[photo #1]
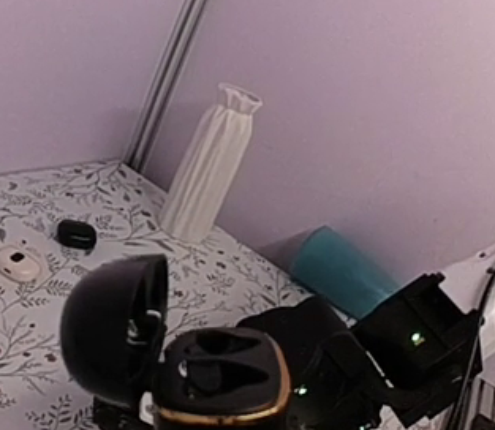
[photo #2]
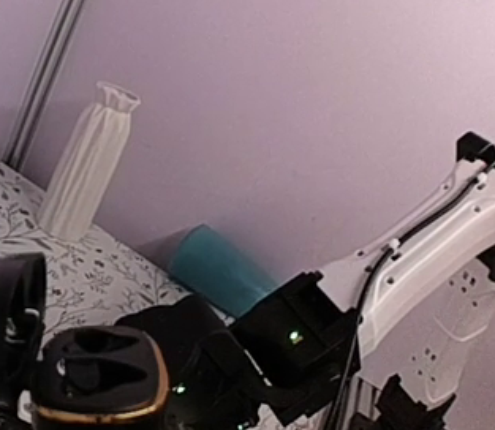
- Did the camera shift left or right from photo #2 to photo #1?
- left
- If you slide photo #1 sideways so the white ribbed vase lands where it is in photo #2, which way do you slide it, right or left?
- left
